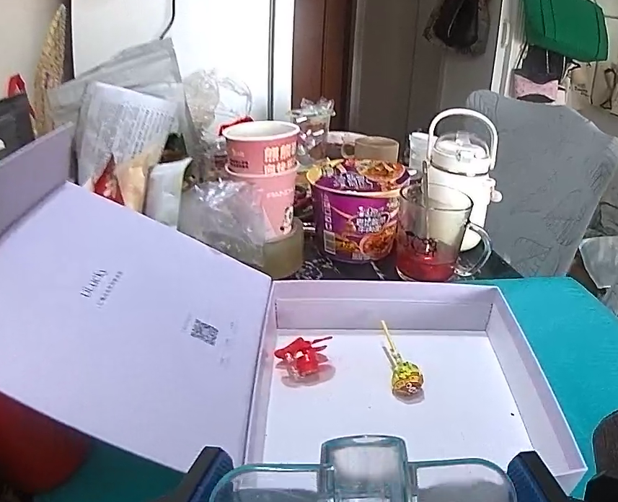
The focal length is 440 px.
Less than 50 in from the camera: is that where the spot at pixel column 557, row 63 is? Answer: no
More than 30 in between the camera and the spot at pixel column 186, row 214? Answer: no
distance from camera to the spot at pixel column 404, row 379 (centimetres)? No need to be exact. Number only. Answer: 35
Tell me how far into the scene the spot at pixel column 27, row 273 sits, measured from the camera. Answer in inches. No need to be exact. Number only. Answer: 10
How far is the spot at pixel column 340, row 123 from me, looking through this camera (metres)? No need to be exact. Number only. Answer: 3.96
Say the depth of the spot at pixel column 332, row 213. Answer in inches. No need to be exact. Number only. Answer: 22
